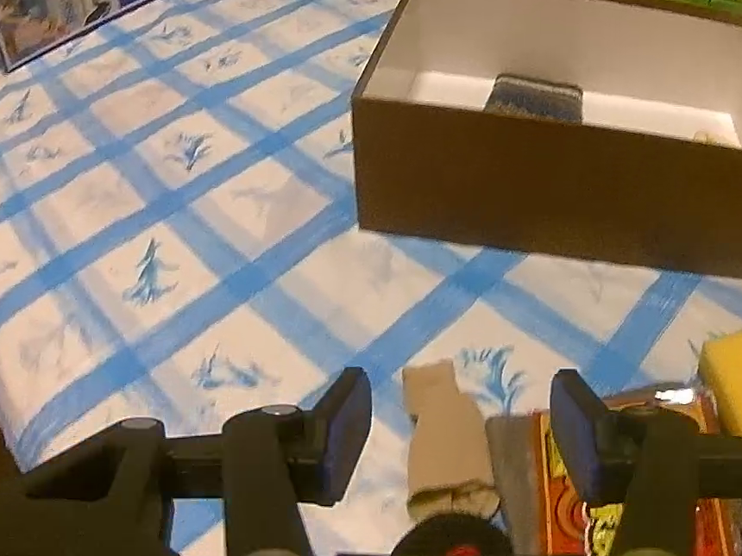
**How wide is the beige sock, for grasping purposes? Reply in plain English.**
A grasp on the beige sock requires a jaw opening of about 4.1 centimetres.

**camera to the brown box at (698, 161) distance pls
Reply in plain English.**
The brown box at (698, 161) has a depth from the camera of 39.6 centimetres.

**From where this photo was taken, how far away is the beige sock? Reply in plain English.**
In camera coordinates, the beige sock has a depth of 33.3 centimetres.

